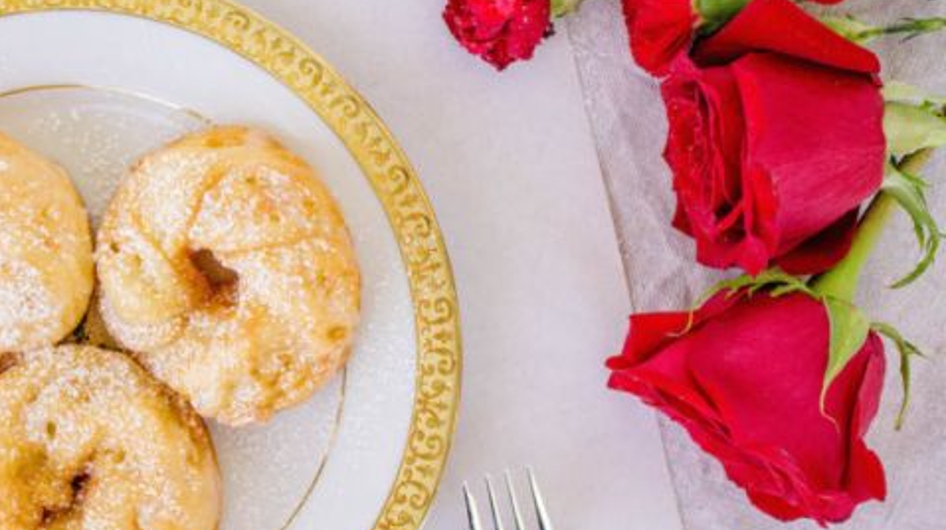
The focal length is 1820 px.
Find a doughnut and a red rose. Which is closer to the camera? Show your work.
Doughnut: at (230, 273), depth ≈ 55.1 cm
Red rose: at (772, 139), depth ≈ 48.7 cm
Depths: 48.7 < 55.1
Answer: red rose
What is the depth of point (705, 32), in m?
0.521
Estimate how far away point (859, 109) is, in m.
0.497
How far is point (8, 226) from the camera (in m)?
0.520
